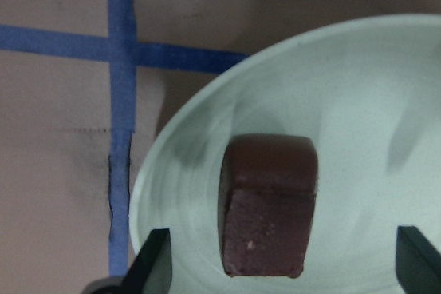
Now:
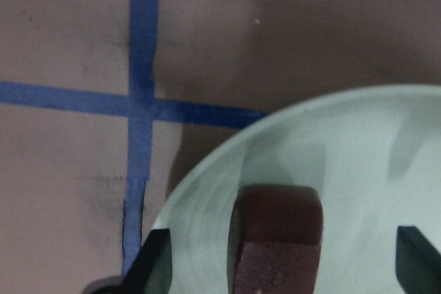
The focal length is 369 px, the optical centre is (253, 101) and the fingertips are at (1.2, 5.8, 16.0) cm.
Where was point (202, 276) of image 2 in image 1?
[193, 234]
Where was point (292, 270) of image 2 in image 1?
[285, 220]
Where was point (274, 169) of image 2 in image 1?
[267, 119]
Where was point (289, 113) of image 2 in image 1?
[282, 47]
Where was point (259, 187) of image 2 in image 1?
[250, 136]
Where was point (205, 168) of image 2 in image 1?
[189, 113]
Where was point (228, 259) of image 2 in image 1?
[218, 212]
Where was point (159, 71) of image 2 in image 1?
[140, 9]
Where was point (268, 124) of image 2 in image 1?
[258, 60]
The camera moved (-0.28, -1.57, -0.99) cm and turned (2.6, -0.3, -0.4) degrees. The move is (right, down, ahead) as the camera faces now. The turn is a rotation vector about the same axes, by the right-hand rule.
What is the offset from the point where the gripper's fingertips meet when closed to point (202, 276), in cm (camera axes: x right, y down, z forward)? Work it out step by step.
Match in image 1: (193, 234)
Lens distortion: small
With the camera's turn undone = (193, 234) rotated by (-2.6, 0.3, 0.4) degrees = (193, 253)
Disparity in y = 253 − 276 = -23 px
Pixels from centre = 253 − 101 = 152 px
Depth = (focal length × move down − pixels from centre × move ahead) ÷ disparity = (369 × (-1.57) − 152 × (-0.99)) ÷ (-23) = (-579.33 − (-150.48)) ÷ (-23) = -428.85 ÷ (-23) = 18.6 cm
Right of the camera = (x − centre x) × depth ÷ focal length = (202 − 253) × 18.6 ÷ 369 = -2.6 cm
Down from the camera = (y − centre y) × depth ÷ focal length = (276 − 101) × 18.6 ÷ 369 = 8.8 cm
From the fingertips = (right, down, depth) − fingertips = (-2.6, 8.8, 18.6) − (1.2, 5.8, 16.0) = (-3.8, 3.0, 2.6) cm
Would closing now pinch that exact spot? no
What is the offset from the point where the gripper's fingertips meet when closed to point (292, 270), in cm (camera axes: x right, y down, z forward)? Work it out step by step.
Match in image 1: (285, 220)
Lens distortion: small
With the camera's turn undone = (285, 220) rotated by (-2.6, 0.3, 0.4) degrees = (287, 239)
Disparity in y = 239 − 270 = -31 px
Pixels from centre = 239 − 101 = 138 px
Depth = (focal length × move down − pixels from centre × move ahead) ÷ disparity = (369 × (-1.57) − 138 × (-0.99)) ÷ (-31) = (-579.33 − (-136.62)) ÷ (-31) = -442.71 ÷ (-31) = 14.3 cm
Right of the camera = (x − centre x) × depth ÷ focal length = (292 − 253) × 14.3 ÷ 369 = 1.5 cm
Down from the camera = (y − centre y) × depth ÷ focal length = (270 − 101) × 14.3 ÷ 369 = 6.5 cm
From the fingertips = (right, down, depth) − fingertips = (1.5, 6.5, 14.3) − (1.2, 5.8, 16.0) = (0.3, 0.7, -1.7) cm
Would closing now pinch that exact spot? yes
